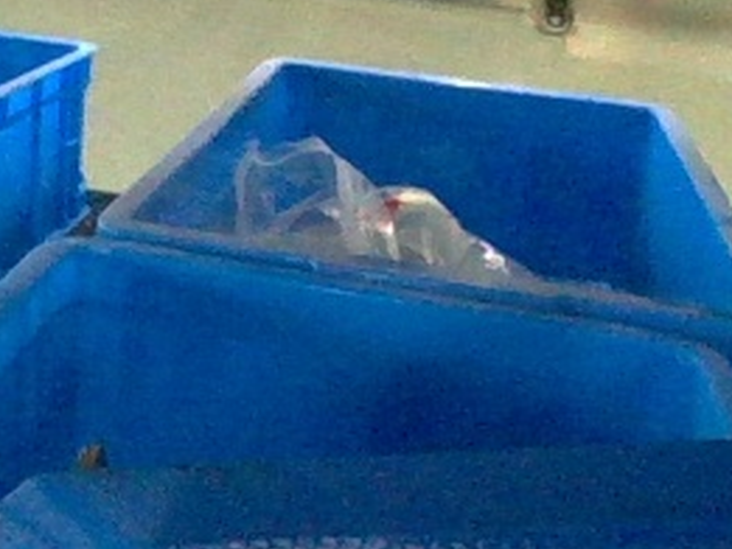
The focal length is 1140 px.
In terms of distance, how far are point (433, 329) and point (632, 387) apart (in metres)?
0.096

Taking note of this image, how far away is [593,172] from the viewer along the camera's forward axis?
0.990 m

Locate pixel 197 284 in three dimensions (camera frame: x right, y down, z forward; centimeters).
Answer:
(-8.4, 0.5, 55.8)

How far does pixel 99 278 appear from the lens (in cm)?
55.8

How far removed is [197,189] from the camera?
720 millimetres

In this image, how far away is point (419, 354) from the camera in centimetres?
55.7

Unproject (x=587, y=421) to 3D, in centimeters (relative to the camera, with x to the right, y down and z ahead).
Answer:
(10.4, 7.0, 55.1)

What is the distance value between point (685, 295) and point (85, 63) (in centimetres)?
56.7

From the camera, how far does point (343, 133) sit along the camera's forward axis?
1015 millimetres

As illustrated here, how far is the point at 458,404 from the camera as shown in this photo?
0.562 m

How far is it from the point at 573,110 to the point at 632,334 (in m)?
0.472

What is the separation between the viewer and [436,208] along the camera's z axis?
89.2 cm

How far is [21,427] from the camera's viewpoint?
50.7 centimetres

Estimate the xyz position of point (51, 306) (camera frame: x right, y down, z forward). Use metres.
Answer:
(-0.151, 0.016, 0.532)

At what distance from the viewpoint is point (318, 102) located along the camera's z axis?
100.9 cm
